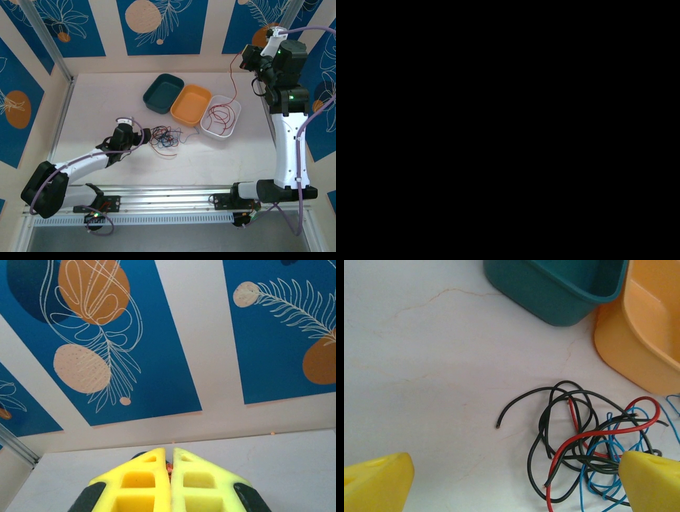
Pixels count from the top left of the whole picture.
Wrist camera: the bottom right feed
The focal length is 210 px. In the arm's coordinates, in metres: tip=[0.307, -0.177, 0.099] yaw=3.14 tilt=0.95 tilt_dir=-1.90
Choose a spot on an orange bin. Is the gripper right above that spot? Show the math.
Orange bin: pixel (643, 339)
Where the gripper would land: (472, 471)
Offset right in the picture ≈ 0.150 m
Offset up in the picture ≈ 0.122 m
Picture right, in the arm's axes = (cos(yaw), sin(yaw)) = (cos(3.14), sin(3.14)) = (-1.000, 0.002)
Picture up, in the arm's axes = (-sin(yaw), cos(yaw)) = (-0.002, -1.000)
Move = offset right × picture right + offset up × picture up = 0.150 × (-1.000, 0.002) + 0.122 × (-0.002, -1.000) = (-0.150, -0.122) m
Goal = tip + move = (0.307, -0.177) + (-0.150, -0.122) = (0.157, -0.299) m
Length of the move = √((-0.150)² + (-0.122)²) = 0.193 m
Lined up (within 0.02 m)? 0.193 ≥ 0.02, so no
